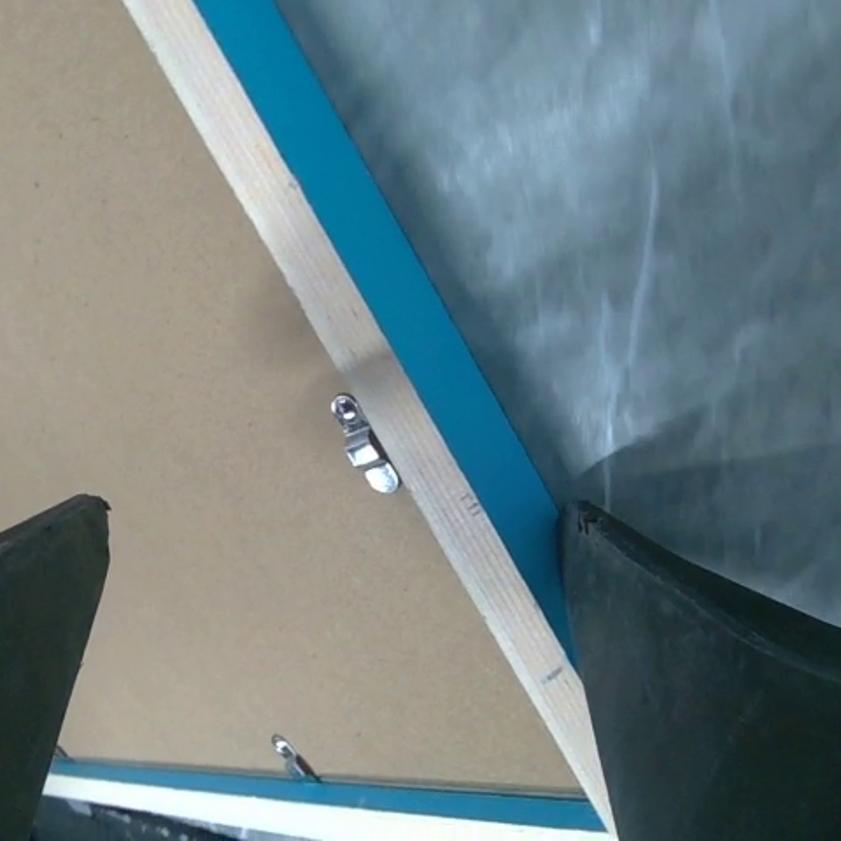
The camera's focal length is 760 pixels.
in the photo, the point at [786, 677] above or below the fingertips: below
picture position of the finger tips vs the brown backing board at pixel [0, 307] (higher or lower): lower
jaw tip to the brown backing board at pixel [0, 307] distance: 6 inches
